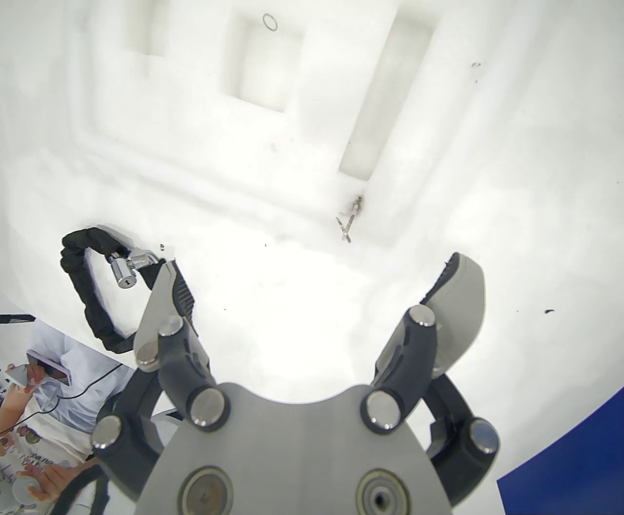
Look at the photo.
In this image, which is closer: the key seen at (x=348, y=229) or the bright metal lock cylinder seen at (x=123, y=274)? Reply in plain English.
Of the key seen at (x=348, y=229) and the bright metal lock cylinder seen at (x=123, y=274), the camera is closer to the key.
